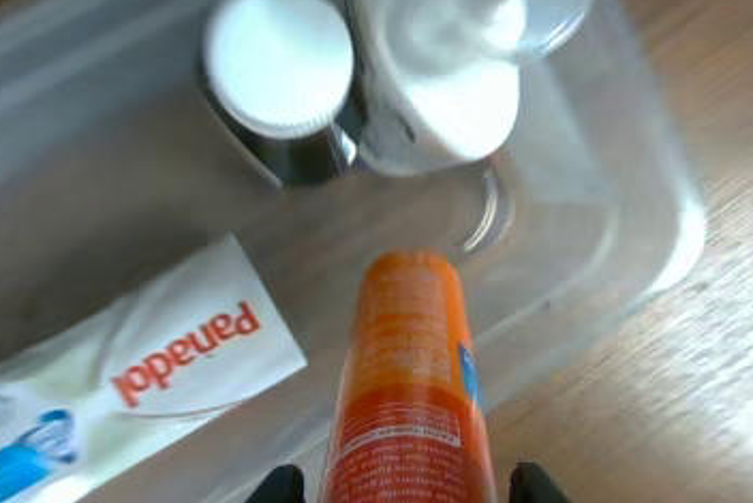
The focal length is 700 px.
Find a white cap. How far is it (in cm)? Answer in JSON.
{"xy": [277, 37], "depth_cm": 14.1}
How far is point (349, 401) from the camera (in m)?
0.105
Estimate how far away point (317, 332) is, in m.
0.266
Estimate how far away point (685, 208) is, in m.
0.182
